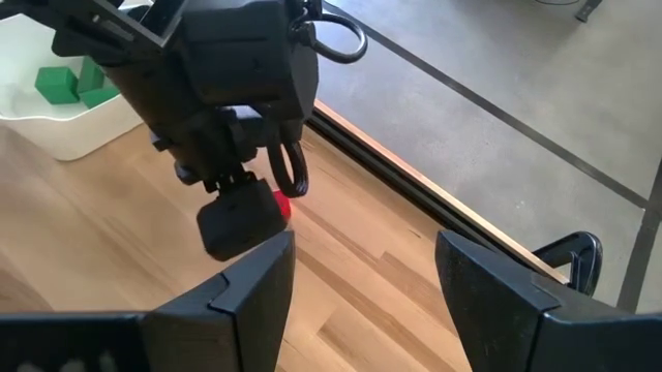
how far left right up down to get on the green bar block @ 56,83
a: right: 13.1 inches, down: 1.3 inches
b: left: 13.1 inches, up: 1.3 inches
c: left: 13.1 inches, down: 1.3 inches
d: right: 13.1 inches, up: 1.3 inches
b
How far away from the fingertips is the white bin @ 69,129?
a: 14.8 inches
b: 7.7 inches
a
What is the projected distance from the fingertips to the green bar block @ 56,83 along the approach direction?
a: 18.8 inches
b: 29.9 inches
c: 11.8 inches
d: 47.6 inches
c
